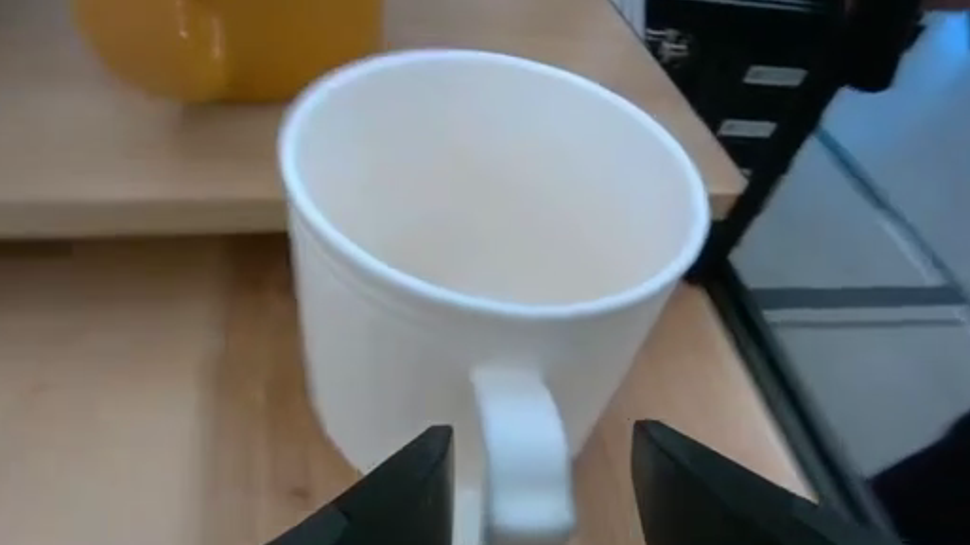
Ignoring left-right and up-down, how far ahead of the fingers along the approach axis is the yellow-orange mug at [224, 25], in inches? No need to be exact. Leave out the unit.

4

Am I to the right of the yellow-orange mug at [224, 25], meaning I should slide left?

Yes

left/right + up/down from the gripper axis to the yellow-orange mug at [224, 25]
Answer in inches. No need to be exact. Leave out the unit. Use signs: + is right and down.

-3, -3

